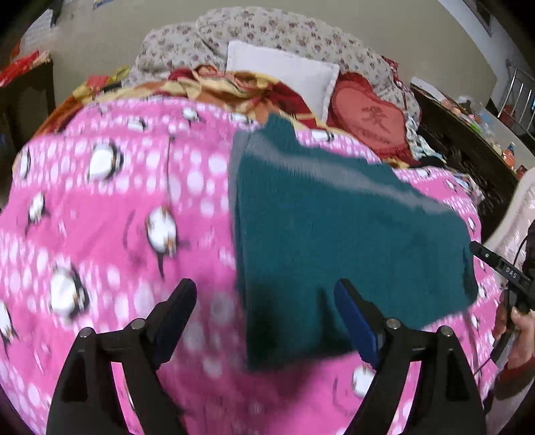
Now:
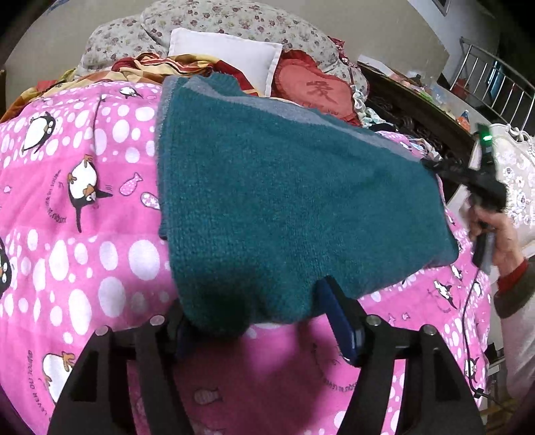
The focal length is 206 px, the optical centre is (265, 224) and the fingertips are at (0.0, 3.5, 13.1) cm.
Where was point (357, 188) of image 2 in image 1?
[396, 254]
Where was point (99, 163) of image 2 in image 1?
[176, 214]
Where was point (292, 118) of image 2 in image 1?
[345, 186]
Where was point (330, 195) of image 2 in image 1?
[372, 264]
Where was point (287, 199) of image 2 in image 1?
[338, 267]
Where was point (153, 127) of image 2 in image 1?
[227, 184]
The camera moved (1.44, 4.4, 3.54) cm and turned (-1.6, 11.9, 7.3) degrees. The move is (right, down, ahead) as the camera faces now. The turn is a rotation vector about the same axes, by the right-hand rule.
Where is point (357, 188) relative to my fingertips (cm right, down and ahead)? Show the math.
In image 1: (396, 254)
Lens distortion: too large to triangulate
Depth: about 15.8 cm
Right of the camera: about 7.7 cm
Down from the camera: about -3.0 cm
Offset = (right, down, depth) - fingertips = (7.7, -3.0, 15.8) - (0.0, 3.5, 13.1) = (7.7, -6.5, 2.7) cm
Between the fingers? no
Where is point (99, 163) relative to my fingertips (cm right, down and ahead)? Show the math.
In image 1: (176, 214)
Lens distortion: too large to triangulate
Depth: about 11.5 cm
Right of the camera: about -12.9 cm
Down from the camera: about -4.7 cm
Offset = (right, down, depth) - fingertips = (-12.9, -4.7, 11.5) - (0.0, 3.5, 13.1) = (-12.9, -8.2, -1.6) cm
Between the fingers? no
